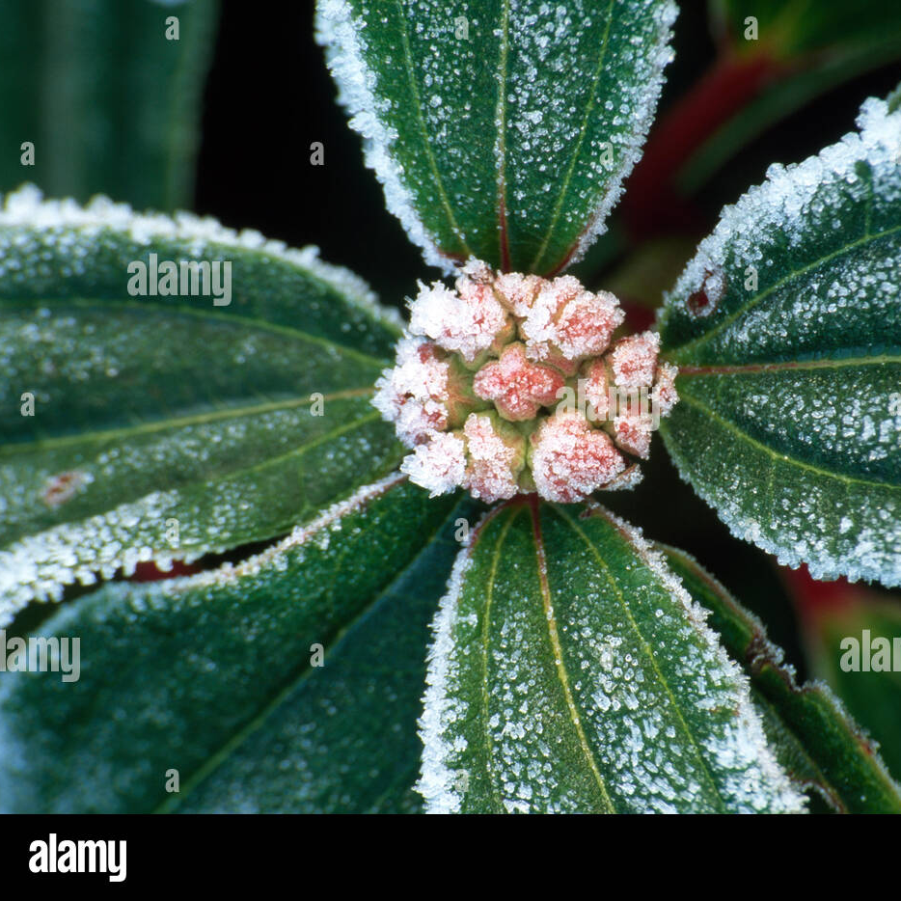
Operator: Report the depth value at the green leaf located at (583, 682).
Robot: 13.5 cm.
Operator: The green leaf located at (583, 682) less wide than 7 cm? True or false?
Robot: True.
